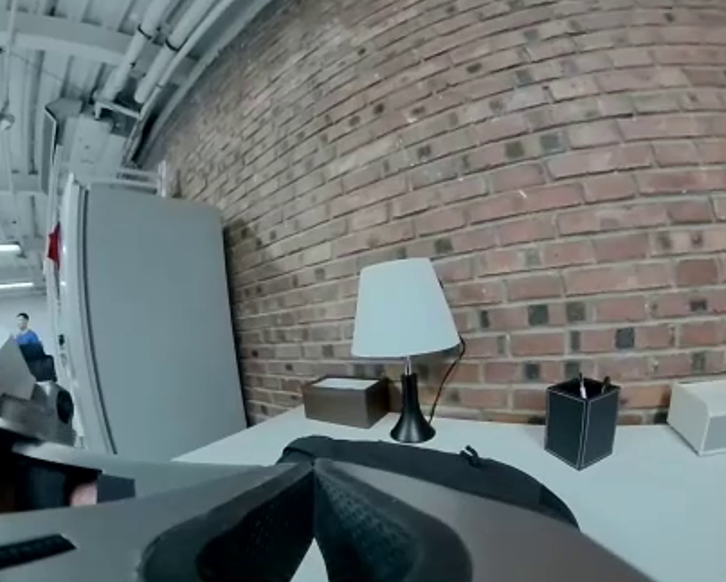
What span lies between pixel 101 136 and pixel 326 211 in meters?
2.075

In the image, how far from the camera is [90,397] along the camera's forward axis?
47.3cm

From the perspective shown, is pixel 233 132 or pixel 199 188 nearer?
pixel 233 132

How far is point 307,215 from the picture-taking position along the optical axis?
0.843m

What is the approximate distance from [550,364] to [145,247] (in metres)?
1.128

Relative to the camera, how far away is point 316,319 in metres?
0.824

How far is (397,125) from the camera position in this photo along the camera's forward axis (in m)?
0.688

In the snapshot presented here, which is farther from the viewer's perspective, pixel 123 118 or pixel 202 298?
pixel 123 118

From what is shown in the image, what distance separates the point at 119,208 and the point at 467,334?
1037 millimetres

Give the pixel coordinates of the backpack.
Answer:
[465, 474]

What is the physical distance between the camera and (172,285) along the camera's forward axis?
2.497ft

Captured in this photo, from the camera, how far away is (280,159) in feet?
2.961

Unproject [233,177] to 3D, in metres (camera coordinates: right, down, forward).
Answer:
(-0.527, -0.495, 1.041)

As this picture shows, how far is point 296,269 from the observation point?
86.6 cm

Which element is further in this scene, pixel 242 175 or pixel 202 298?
pixel 242 175

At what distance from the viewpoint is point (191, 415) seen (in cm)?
73.6

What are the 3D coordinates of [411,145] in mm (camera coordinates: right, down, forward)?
(130, -370, 671)

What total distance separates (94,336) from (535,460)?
3.482 feet
